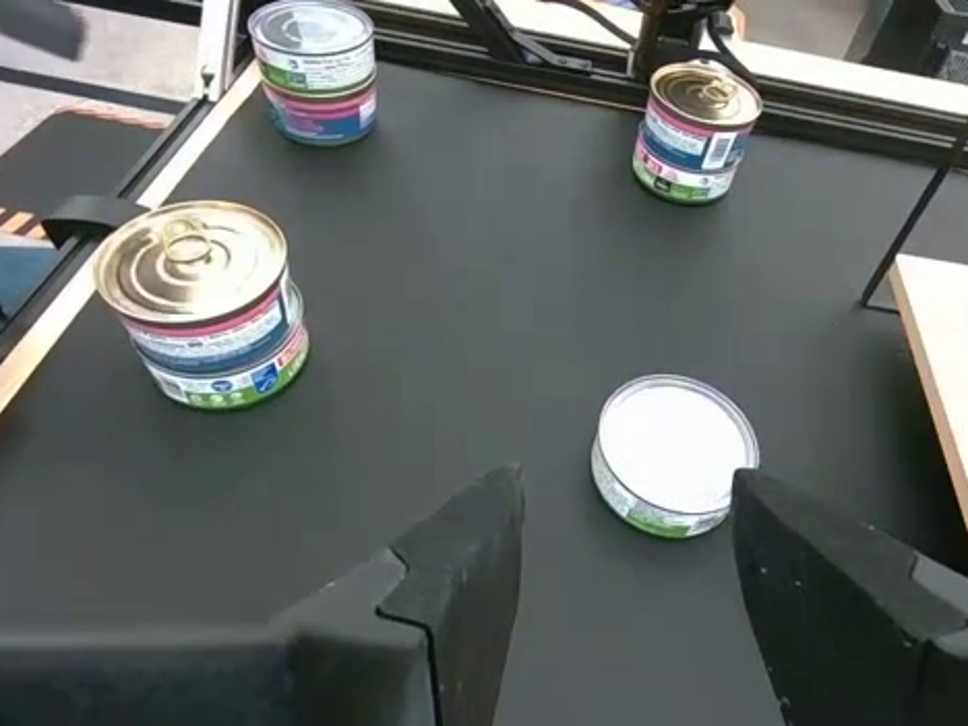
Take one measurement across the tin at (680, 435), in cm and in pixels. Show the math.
Real size ≈ 8.9 cm
Edge pixels: (627, 522), (710, 387)
Size in pixels = √((710 − 627)² + (522 − 387)²) = 158 px
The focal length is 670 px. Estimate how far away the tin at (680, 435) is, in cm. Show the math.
Depth = focal length × real size / size in pixels = 670 × 8.9 / 158 = 37.7 cm
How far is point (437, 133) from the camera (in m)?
0.544
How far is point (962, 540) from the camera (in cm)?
37.8
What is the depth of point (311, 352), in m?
0.391
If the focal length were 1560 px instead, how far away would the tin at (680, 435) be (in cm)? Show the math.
Depth = focal length × real size / size in pixels = 1560 × 8.9 / 158 = 87.9 cm
